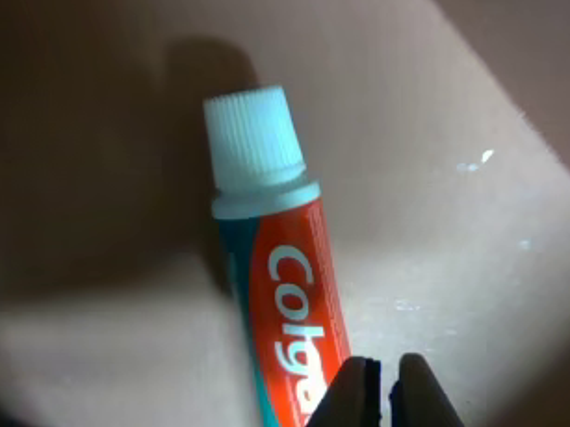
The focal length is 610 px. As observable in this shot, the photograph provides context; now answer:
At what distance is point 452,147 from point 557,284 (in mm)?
43

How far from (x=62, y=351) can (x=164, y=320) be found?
2.2 cm

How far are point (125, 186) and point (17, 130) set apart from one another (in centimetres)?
2.4

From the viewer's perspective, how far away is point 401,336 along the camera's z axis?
141 millimetres

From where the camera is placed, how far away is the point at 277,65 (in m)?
0.131

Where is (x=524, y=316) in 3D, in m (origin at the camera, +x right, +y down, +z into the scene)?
(0.058, 0.025, 0.140)

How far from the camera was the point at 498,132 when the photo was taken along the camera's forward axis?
0.440ft

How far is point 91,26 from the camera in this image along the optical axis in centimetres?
13.0

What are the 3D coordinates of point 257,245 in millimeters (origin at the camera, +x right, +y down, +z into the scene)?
(-5, 6, 112)

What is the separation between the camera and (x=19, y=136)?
0.435 feet

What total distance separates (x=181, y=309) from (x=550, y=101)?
3.57 inches

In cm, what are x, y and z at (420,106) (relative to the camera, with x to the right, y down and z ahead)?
(3.1, -2.4, 13.3)

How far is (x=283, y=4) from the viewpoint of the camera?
130 mm

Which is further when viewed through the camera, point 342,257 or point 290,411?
point 342,257

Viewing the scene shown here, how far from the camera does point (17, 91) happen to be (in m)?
0.131

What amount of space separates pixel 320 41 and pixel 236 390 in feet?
0.263

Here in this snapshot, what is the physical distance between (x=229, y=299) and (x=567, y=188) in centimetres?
8.3

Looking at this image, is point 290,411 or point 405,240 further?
point 405,240

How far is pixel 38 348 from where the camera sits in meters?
0.139

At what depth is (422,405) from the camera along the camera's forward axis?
7.4 centimetres
